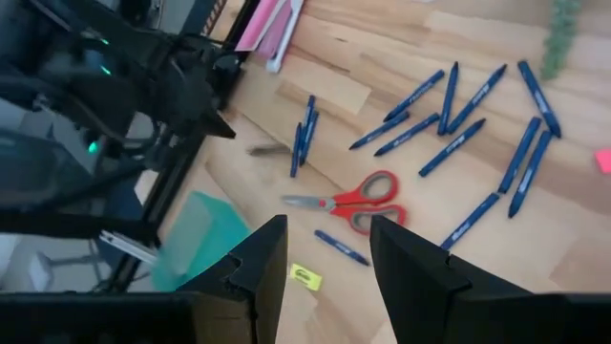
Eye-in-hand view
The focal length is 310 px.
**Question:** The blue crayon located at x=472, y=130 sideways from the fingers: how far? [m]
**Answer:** Right 0.169 metres.

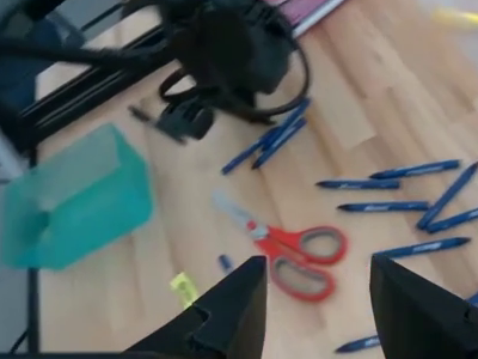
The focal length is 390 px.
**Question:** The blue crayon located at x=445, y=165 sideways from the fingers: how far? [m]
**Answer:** Right 0.145 metres.

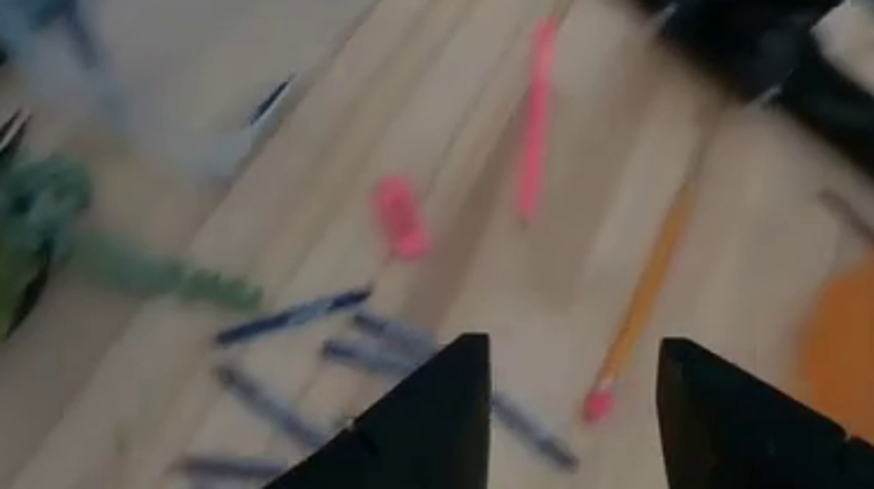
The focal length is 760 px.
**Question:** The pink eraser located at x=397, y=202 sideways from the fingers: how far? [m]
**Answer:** Left 0.085 metres.

